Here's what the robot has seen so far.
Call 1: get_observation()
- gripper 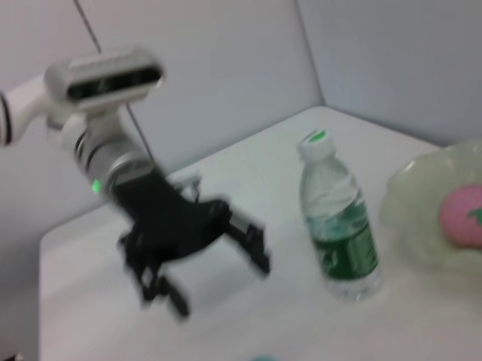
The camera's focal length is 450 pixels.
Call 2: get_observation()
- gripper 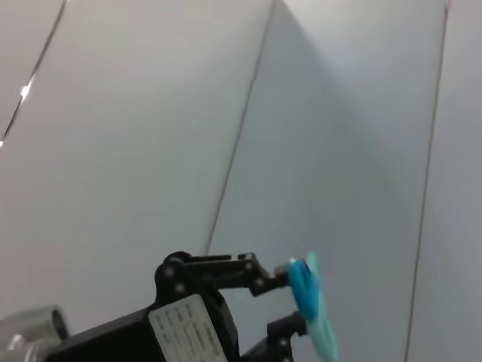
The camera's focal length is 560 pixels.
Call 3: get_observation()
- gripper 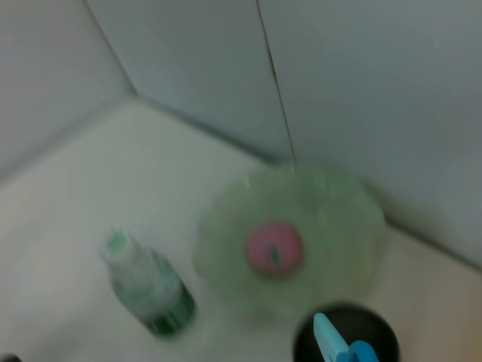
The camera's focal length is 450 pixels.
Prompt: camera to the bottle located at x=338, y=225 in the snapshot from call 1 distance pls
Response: 41.9 centimetres

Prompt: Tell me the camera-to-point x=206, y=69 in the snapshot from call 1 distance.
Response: 83.7 centimetres

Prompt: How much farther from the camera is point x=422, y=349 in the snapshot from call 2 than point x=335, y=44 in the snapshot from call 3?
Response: 14.2 centimetres

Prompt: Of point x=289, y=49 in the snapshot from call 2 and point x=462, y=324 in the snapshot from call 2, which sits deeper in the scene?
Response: Point x=289, y=49 in the snapshot from call 2

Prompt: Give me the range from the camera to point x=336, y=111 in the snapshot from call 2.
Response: 87.6 centimetres

